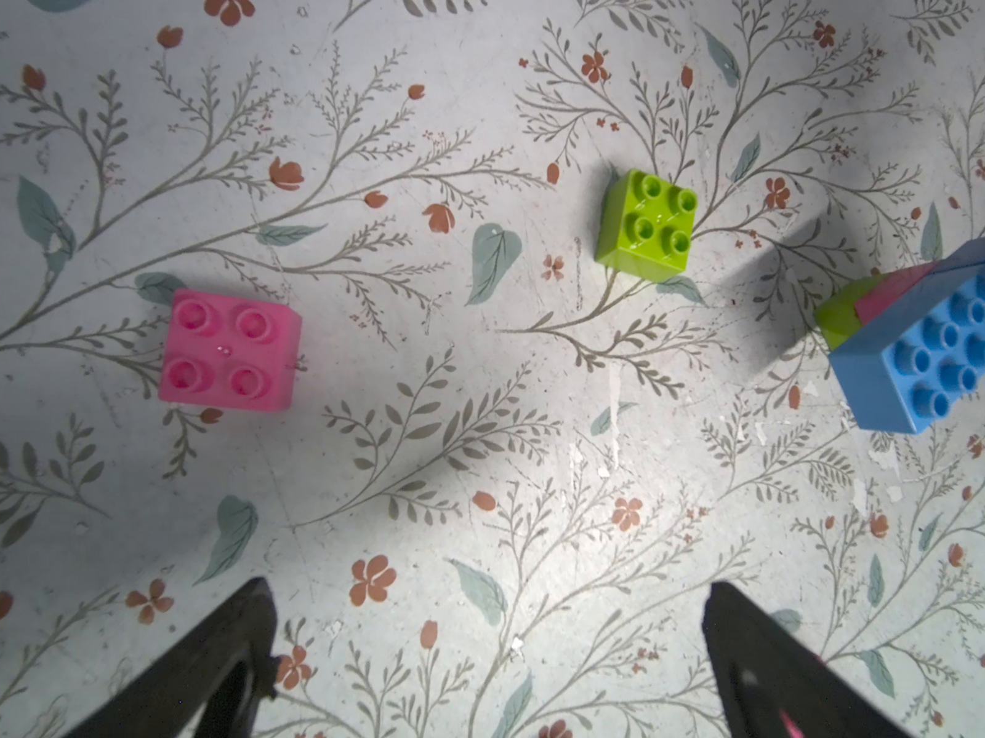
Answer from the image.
Which has fewer pixel columns between it and the image's right edge: the long light-blue lego brick at (919, 357) or the lime green brick at (644, 242)?
1: the lime green brick 2: the long light-blue lego brick
2
Scanning the photo from top to bottom, which of the pink brick at (229, 360) or the lime green brick at (644, 242) would you reach last?
1: the pink brick 2: the lime green brick
1
In image coordinates where x increases rightward, what sign, negative or positive, does the horizontal displacement from the lime green brick at (644, 242) to the long light-blue lego brick at (919, 357) have?
1: negative 2: positive
2
With scissors working down from the picture's top, which of the lime green brick at (644, 242) or the pink brick at (229, 360) do they reach first?
1: the lime green brick 2: the pink brick
1
